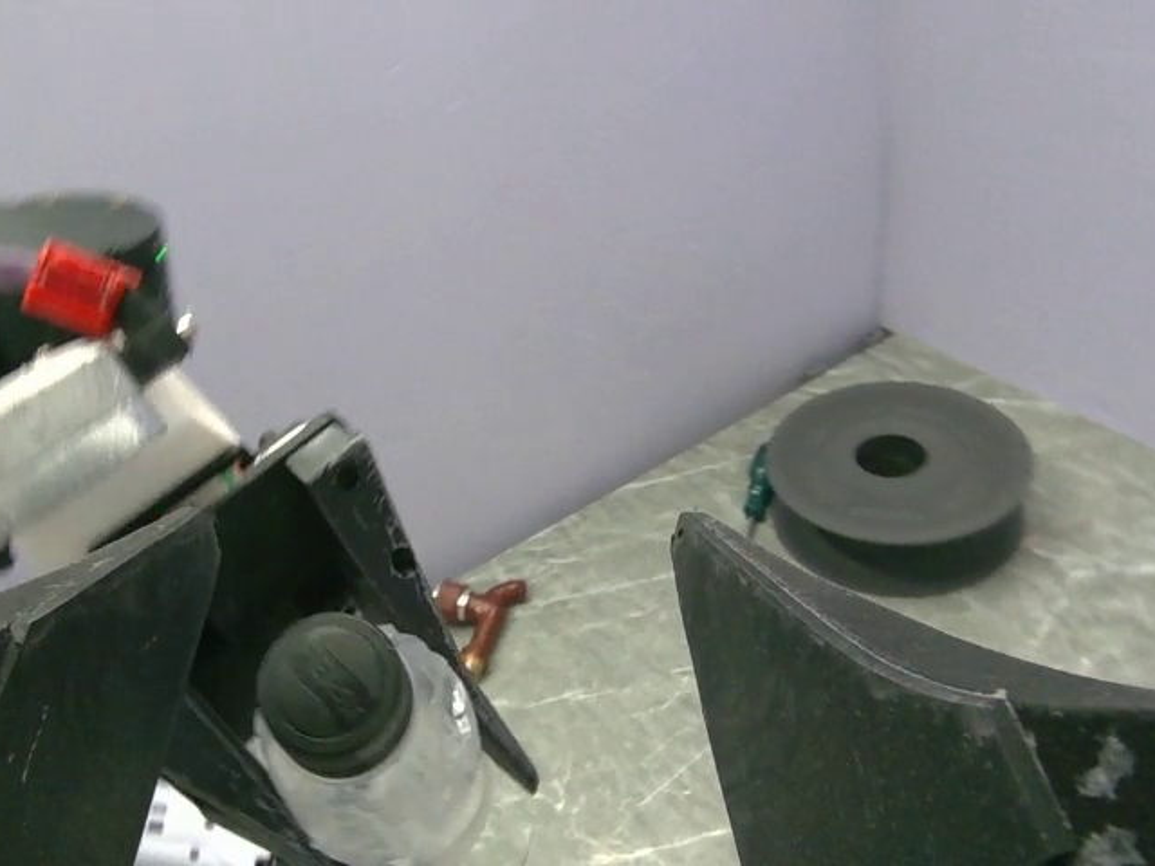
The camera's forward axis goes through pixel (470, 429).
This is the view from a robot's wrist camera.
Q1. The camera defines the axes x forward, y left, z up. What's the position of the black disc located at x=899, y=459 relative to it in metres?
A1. (0.669, -0.369, -0.026)

